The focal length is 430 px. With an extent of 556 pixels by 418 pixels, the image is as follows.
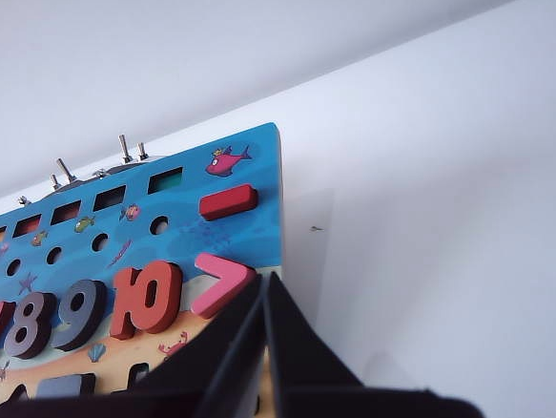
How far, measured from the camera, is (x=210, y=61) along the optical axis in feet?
1.908

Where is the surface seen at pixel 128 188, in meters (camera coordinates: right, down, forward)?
(-0.102, -0.014, 0.299)

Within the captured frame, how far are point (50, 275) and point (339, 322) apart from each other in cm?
19.1

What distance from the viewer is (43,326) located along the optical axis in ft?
0.864

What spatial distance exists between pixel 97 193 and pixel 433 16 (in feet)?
1.456

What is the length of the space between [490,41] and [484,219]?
0.257 metres

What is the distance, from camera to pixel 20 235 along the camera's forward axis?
13.11 inches

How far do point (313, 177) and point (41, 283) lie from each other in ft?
0.687

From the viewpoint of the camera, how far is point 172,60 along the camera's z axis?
582 mm

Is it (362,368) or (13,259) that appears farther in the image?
(13,259)

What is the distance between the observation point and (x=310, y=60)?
22.57 inches

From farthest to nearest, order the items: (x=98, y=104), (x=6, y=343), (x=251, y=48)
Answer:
(x=98, y=104) → (x=251, y=48) → (x=6, y=343)

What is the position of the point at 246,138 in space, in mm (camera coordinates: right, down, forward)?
(-20, -44, 274)

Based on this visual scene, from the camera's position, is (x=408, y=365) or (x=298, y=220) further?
(x=298, y=220)

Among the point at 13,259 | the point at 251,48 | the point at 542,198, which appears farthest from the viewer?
the point at 251,48

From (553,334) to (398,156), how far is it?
0.177 meters

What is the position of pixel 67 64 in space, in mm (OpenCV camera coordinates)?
(-280, -192, 589)

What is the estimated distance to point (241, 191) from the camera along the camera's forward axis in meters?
0.242

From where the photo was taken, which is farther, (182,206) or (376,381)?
(182,206)

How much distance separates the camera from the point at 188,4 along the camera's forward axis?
1.750 feet

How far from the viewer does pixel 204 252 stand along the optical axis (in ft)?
0.774

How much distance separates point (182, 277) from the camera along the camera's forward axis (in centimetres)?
24.1

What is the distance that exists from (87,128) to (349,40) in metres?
0.400
